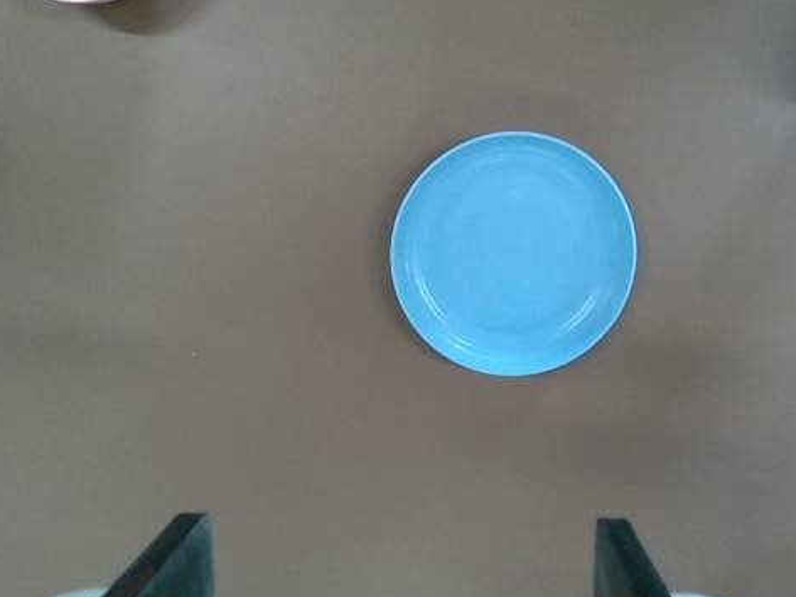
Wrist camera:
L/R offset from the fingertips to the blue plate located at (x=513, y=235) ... Right: 65 mm.
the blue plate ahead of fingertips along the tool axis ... 386 mm.
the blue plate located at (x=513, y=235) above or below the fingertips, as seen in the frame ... Above.
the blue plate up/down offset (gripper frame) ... Up: 66 mm.
